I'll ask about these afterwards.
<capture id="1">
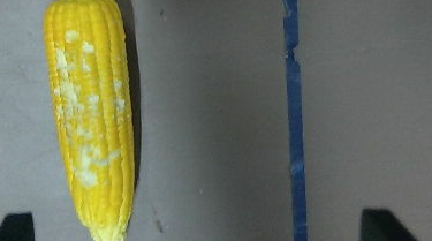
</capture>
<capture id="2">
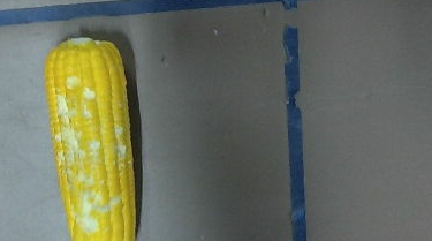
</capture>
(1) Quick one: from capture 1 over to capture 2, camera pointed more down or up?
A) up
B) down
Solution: A
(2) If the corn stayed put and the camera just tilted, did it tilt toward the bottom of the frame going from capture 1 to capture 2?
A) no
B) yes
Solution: A
